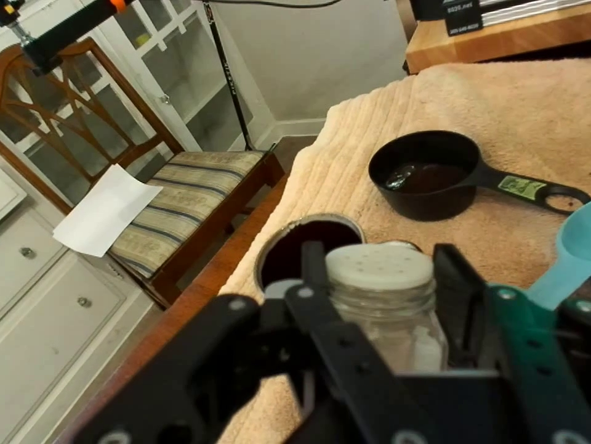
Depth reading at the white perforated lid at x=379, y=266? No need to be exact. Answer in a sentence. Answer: From the lens, the white perforated lid at x=379, y=266 is about 6 inches away.
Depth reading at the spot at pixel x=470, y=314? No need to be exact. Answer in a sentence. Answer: From the lens, the spot at pixel x=470, y=314 is about 5 inches away.
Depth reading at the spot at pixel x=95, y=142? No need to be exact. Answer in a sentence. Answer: From the lens, the spot at pixel x=95, y=142 is about 55 inches away.
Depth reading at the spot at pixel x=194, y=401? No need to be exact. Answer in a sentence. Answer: From the lens, the spot at pixel x=194, y=401 is about 3 inches away.
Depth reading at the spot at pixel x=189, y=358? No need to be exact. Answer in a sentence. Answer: From the lens, the spot at pixel x=189, y=358 is about 4 inches away.
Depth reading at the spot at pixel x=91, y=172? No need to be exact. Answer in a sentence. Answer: From the lens, the spot at pixel x=91, y=172 is about 56 inches away.
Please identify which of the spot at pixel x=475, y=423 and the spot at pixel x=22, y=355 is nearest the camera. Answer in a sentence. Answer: In this photo, of the spot at pixel x=475, y=423 and the spot at pixel x=22, y=355, the one closer to the camera is the spot at pixel x=475, y=423.
